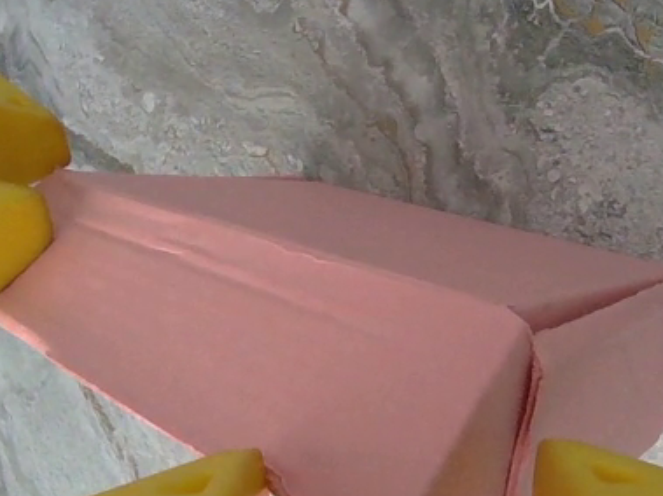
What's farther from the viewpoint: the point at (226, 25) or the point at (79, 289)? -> point at (226, 25)
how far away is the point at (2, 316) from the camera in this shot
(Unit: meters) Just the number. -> 0.153
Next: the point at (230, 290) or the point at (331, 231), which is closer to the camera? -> point at (230, 290)
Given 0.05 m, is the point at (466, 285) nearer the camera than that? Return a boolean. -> false
